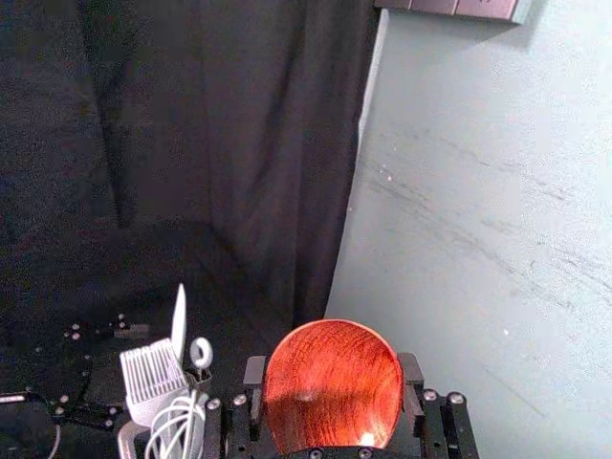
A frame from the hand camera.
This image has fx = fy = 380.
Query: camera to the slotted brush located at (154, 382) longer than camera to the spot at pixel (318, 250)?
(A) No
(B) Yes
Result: A
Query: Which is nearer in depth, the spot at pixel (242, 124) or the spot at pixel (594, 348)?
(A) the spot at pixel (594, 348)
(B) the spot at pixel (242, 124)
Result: A
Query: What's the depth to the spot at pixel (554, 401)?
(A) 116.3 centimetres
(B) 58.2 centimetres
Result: B
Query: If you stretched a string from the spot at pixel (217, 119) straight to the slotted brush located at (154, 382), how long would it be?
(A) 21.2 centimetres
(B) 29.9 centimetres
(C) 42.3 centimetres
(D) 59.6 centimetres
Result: D
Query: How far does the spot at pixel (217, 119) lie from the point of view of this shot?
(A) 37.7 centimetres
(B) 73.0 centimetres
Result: B
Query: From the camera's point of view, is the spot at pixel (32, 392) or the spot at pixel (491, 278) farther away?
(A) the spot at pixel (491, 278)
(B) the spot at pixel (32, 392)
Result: A
